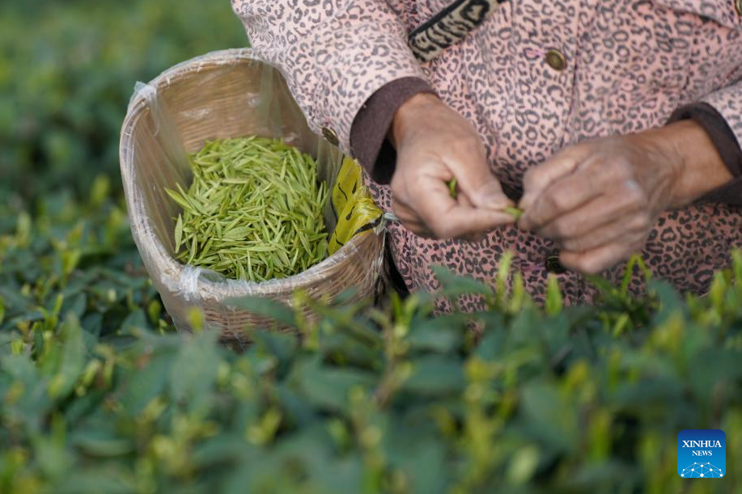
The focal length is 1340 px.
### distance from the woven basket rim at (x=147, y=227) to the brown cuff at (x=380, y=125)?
0.25 metres

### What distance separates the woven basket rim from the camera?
1.23 metres

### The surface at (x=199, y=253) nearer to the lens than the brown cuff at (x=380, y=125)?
No

